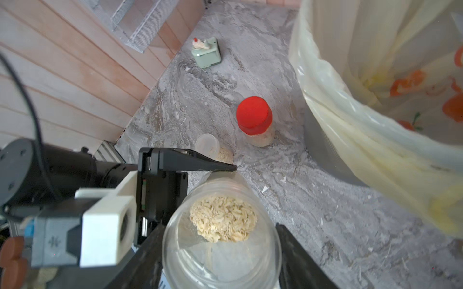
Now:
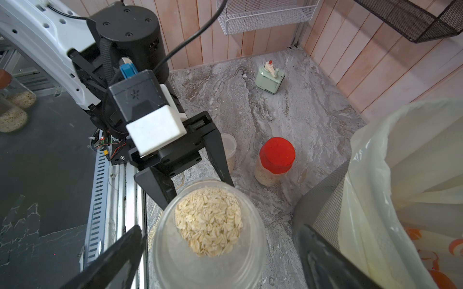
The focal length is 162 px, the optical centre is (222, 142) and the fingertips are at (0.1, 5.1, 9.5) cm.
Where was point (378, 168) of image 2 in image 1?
[319, 71]
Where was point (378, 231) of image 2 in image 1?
[359, 125]
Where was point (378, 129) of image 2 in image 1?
[299, 29]
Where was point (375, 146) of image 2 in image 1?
[304, 49]
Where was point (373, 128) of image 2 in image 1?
[296, 31]
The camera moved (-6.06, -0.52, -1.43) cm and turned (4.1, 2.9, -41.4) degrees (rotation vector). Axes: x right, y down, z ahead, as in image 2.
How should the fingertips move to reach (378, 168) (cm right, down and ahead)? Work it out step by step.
In image 1: (319, 71)
Lens distortion: small
Without the rotation = (319, 71) rotated by (-4.1, -2.9, 41.4) degrees = (325, 160)
Disparity in x = 325 - 378 = -53 px
Pixels from centre = 325 - 222 = 103 px
Depth = (focal length · move right - pixels from centre · move ahead) / disparity = (162 · (-6.06) - 103 · (-1.43)) / (-53) = (-981.72 - (-147.29)) / (-53) = -834.43 / (-53) = 15.7 cm
Right of the camera ≈ 15.2 cm
Down from the camera ≈ 2.4 cm
Offset = (right, down, depth) - fingertips = (15.2, 2.4, 15.7) - (0.1, 5.1, 9.5) = (15.1, -2.7, 6.2) cm
Between the fingers? no
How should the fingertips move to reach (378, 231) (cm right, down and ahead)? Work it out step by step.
In image 1: (359, 125)
Lens distortion: small
Without the rotation = (359, 125) rotated by (-4.1, -2.9, 41.4) degrees = (322, 226)
Disparity in x = 322 - 378 = -56 px
Pixels from centre = 322 - 222 = 100 px
Depth = (focal length · move right - pixels from centre · move ahead) / disparity = (162 · (-6.06) - 100 · (-1.43)) / (-56) = (-981.72 - (-143)) / (-56) = -838.72 / (-56) = 15.0 cm
Right of the camera ≈ 14.6 cm
Down from the camera ≈ 7.7 cm
Offset = (right, down, depth) - fingertips = (14.6, 7.7, 15.0) - (0.1, 5.1, 9.5) = (14.5, 2.6, 5.5) cm
Between the fingers? no
